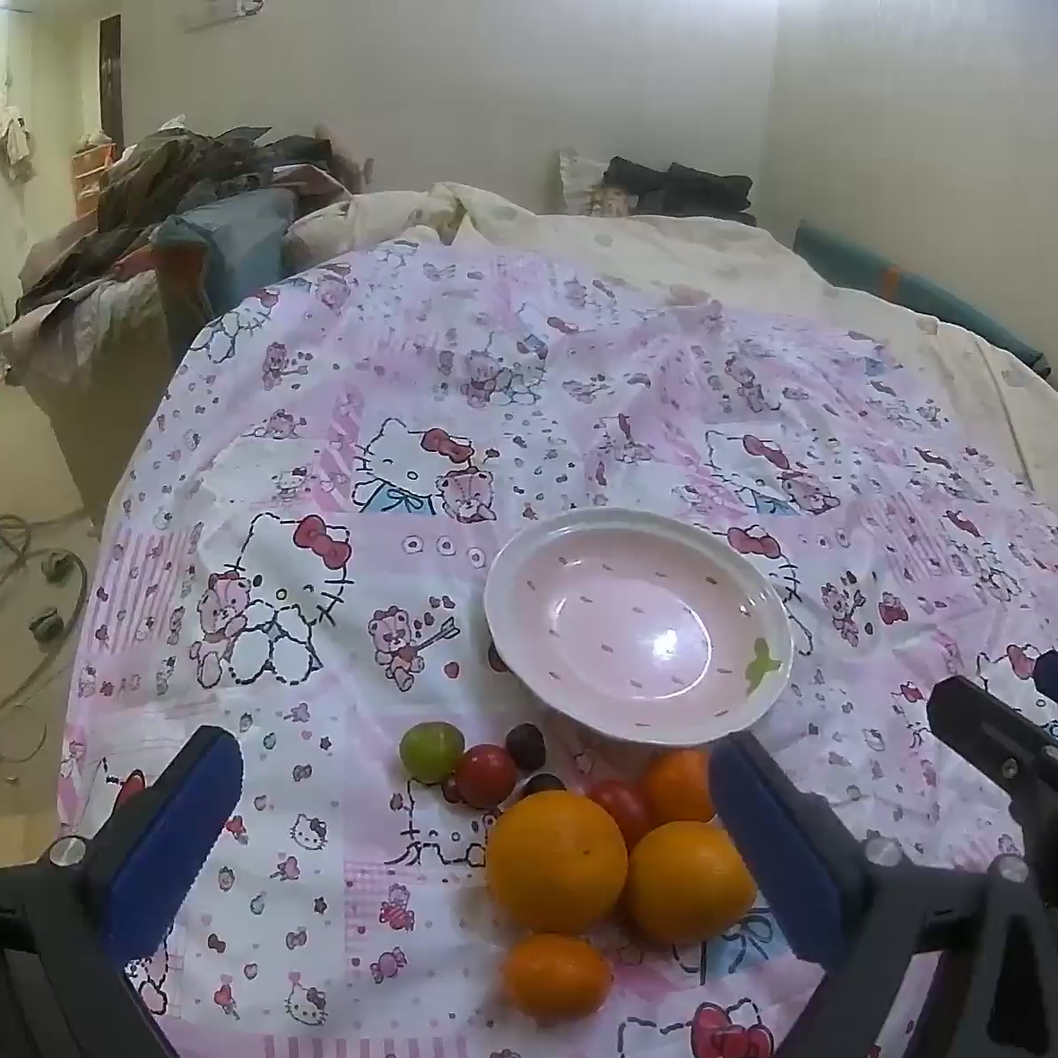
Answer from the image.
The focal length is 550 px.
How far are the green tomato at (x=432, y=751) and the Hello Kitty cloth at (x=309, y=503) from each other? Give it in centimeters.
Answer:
20.4 centimeters.
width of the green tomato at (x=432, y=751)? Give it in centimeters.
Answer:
3.0 centimeters.
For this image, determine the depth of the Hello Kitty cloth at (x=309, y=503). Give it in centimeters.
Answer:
37.2 centimeters.
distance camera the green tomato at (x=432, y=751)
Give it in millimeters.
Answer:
250 millimeters.
